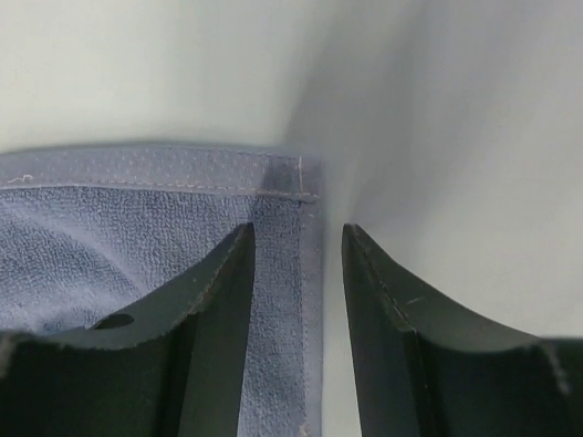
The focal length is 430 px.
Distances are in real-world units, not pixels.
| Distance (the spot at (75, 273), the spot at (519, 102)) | 172 millimeters |
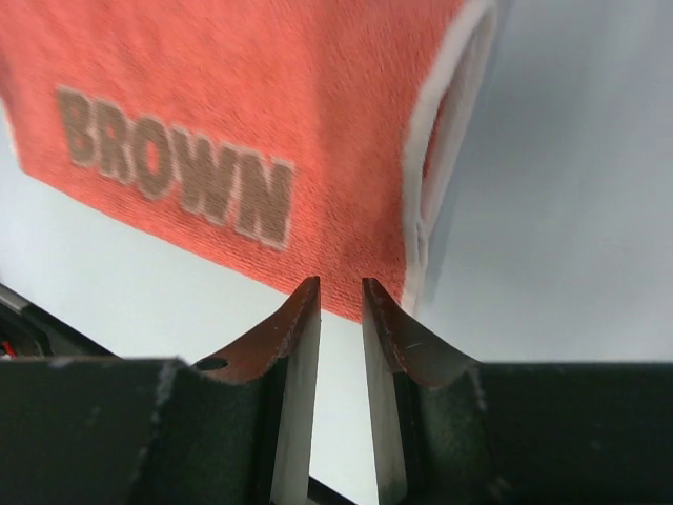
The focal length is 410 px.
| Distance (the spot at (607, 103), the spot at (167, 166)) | 186 millimeters |
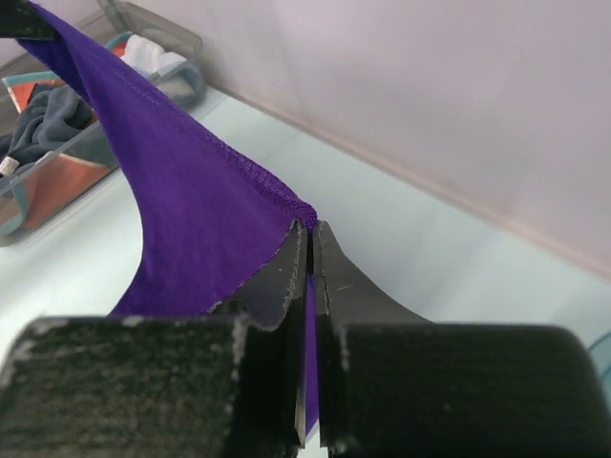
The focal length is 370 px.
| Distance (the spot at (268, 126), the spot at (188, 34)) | 185 millimeters |
